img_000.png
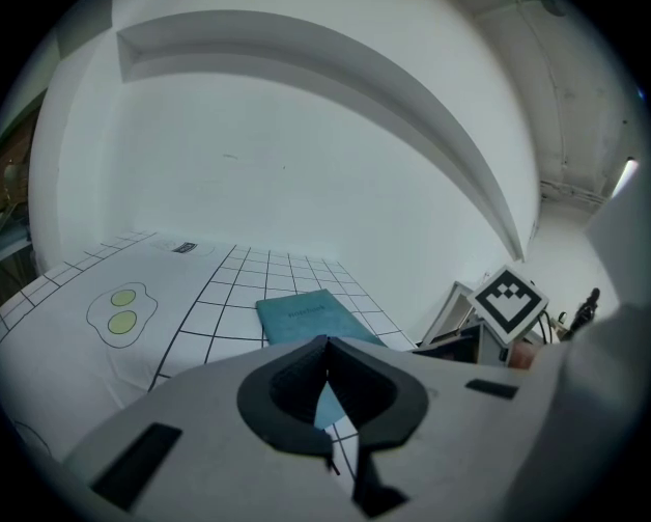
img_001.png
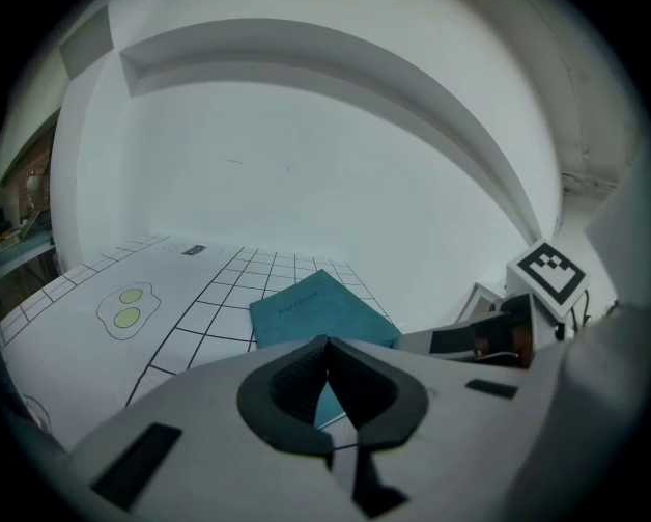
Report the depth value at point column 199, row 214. About 0.438 m.
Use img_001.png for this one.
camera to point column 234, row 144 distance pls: About 0.386 m.
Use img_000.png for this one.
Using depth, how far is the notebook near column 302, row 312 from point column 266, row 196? About 0.397 m.
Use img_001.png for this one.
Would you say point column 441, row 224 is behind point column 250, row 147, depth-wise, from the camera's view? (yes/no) Yes.
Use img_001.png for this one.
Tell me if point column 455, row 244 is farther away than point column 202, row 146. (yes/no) Yes.
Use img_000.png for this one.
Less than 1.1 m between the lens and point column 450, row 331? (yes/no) No.
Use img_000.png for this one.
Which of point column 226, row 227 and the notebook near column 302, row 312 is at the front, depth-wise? The notebook near column 302, row 312.
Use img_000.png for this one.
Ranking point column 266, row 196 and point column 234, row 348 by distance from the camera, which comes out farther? Point column 266, row 196.
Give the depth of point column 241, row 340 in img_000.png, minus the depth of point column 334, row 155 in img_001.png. -0.279 m.
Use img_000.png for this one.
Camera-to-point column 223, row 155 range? About 0.376 m.
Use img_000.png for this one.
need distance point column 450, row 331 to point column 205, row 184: About 2.408 m.
